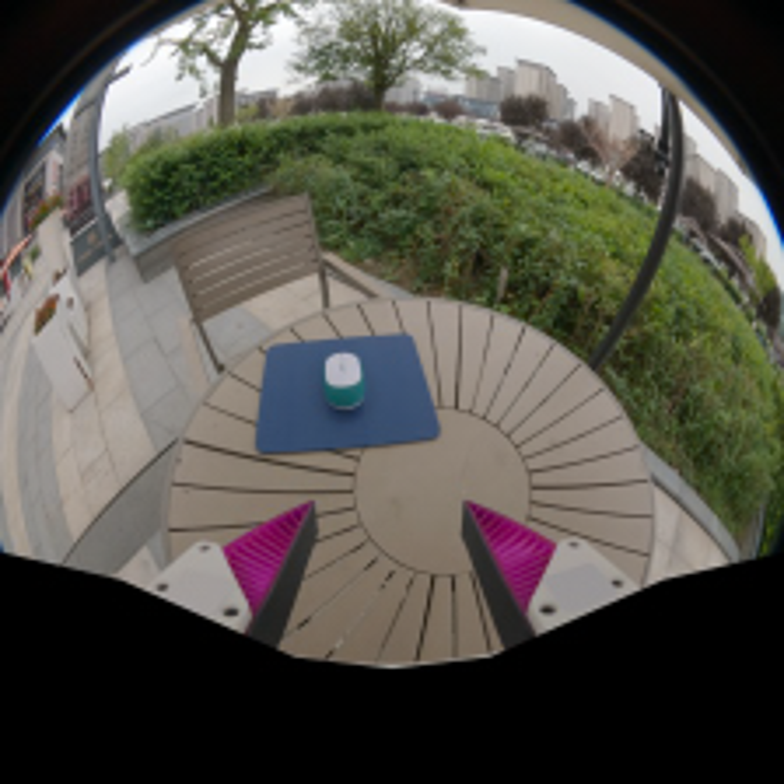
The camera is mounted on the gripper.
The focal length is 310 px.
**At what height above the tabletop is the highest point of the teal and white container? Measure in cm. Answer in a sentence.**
It reaches 4.9 cm.

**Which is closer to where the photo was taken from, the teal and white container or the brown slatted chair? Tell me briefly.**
Looks like the teal and white container.

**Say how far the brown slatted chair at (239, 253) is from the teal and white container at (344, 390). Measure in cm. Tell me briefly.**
About 67.2 cm.

